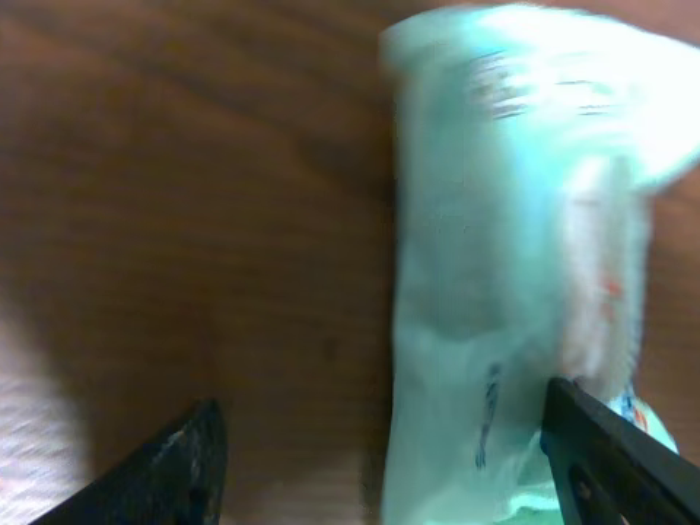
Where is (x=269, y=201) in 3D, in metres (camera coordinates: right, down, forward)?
(-0.018, -0.014, 0.109)

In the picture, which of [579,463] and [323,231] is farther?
[323,231]

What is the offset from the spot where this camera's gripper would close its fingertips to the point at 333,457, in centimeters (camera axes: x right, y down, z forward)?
(-0.8, 1.0, 1.4)

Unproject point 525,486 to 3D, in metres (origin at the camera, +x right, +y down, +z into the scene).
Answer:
(0.036, 0.046, 0.095)

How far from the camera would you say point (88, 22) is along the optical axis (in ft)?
0.332

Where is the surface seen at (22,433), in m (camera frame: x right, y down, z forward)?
(-0.062, 0.033, 0.092)

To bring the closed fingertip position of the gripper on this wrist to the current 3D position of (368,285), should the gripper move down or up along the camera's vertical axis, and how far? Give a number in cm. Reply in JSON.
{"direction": "up", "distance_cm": 2.9}

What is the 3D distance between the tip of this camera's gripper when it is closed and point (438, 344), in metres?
0.023

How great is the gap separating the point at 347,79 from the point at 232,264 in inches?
2.09

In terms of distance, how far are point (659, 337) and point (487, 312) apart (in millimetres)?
81

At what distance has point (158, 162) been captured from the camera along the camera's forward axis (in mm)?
103

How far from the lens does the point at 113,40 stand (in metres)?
0.102

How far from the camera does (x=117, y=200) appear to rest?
10.0 centimetres

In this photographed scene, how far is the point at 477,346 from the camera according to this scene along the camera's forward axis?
93 millimetres

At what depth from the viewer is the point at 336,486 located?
0.354 ft

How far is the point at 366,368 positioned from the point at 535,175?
0.057 meters

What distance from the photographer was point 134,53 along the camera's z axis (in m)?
0.103

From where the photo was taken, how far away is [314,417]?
4.25 inches

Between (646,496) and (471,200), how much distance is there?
0.057m

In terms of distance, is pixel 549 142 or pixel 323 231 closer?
pixel 549 142

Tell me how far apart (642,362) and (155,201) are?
13.8 centimetres

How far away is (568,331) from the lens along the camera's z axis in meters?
0.090

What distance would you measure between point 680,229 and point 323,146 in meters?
0.116

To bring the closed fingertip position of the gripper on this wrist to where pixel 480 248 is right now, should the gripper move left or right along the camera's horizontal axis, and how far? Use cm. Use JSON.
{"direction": "right", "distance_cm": 2.2}
